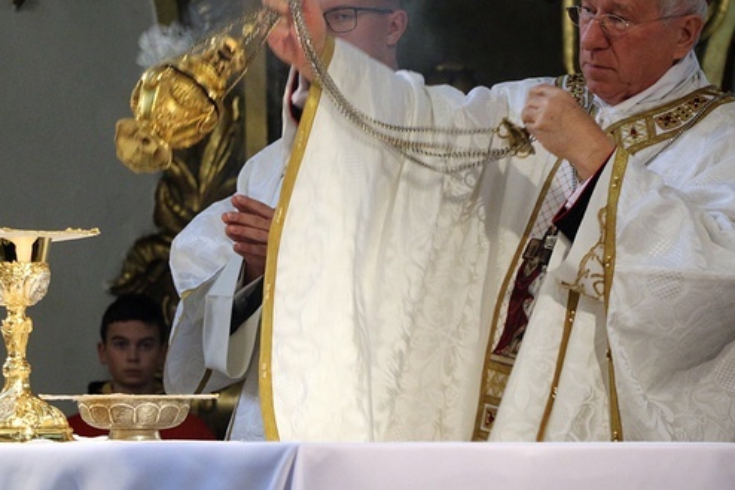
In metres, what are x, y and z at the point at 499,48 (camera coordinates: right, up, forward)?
(0.46, 0.69, 12.36)

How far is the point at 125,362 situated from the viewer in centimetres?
1126

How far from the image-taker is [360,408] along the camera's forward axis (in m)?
6.44

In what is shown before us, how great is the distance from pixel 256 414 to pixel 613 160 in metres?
1.38

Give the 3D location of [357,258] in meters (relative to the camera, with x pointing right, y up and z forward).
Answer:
(-0.02, -0.03, 6.78)

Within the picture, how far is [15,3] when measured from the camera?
12.2 meters

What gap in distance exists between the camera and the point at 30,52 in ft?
40.4

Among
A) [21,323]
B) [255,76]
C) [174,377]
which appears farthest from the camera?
[255,76]

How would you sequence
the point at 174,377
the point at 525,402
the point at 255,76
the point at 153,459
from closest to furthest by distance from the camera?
the point at 153,459 < the point at 525,402 < the point at 174,377 < the point at 255,76

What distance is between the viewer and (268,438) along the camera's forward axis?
619 centimetres

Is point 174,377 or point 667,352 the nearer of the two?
point 667,352

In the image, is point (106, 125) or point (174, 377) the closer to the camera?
point (174, 377)

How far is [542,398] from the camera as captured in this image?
23.3 ft

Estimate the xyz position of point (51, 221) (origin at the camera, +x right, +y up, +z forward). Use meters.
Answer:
(-1.11, 0.08, 12.29)

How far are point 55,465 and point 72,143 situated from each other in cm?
746

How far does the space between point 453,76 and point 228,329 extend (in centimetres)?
438

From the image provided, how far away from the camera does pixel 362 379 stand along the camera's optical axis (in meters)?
6.51

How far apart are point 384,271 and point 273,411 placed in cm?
94

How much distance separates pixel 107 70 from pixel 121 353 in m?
1.47

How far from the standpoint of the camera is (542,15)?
1236 centimetres

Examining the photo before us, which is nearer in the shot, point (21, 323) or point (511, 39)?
point (21, 323)

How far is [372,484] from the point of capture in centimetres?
487

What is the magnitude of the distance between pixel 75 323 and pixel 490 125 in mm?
4893
